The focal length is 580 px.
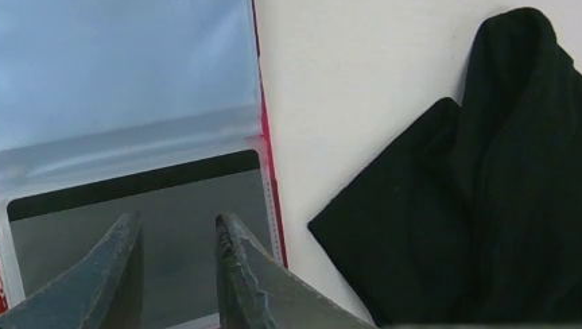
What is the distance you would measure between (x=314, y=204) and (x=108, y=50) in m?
0.098

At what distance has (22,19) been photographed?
0.529 feet

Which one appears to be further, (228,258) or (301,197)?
(301,197)

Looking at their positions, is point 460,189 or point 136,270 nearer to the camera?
point 136,270

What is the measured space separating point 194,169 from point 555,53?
0.146 metres

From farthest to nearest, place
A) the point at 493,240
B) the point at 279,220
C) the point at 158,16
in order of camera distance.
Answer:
1. the point at 493,240
2. the point at 279,220
3. the point at 158,16

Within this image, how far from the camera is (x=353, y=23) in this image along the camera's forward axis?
22.6 centimetres

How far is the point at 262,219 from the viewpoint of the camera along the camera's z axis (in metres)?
0.206

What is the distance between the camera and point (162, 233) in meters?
0.189

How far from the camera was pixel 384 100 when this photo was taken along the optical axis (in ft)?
0.776

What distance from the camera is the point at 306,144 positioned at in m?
0.223

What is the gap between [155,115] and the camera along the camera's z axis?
184 mm

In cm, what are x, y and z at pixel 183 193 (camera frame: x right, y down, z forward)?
(-3.6, 1.0, 19.1)

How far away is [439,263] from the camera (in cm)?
24.2

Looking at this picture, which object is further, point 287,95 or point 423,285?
point 423,285

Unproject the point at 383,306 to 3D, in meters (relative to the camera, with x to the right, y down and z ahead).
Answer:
(0.034, 0.054, 0.231)

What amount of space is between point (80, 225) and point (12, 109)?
0.137ft

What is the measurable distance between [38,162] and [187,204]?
2.00 inches

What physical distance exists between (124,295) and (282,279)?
0.092ft

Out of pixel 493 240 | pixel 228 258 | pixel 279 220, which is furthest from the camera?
pixel 493 240

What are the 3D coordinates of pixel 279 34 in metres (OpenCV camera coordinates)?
(-0.005, -0.047, 0.212)

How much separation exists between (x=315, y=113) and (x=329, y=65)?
1.9 cm

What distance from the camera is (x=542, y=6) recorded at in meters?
0.268
